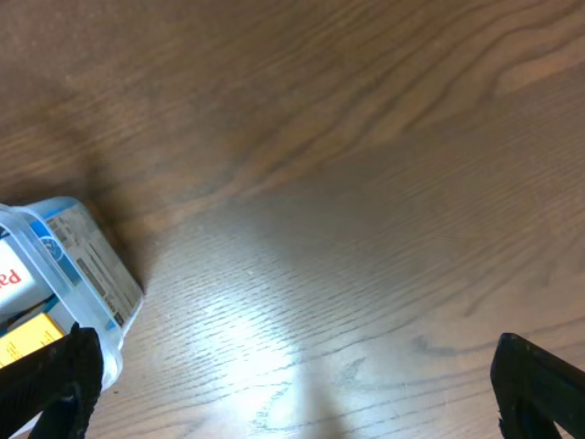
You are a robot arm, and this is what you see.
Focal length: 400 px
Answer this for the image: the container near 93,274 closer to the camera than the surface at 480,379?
Yes
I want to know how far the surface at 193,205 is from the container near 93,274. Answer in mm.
The distance is about 90 millimeters.
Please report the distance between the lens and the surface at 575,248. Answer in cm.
35.2 centimeters from the camera.
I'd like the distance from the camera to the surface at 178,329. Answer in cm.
Depth: 35.0 centimeters.
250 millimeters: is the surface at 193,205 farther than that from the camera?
Yes
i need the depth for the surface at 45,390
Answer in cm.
That's 7.6 centimeters.
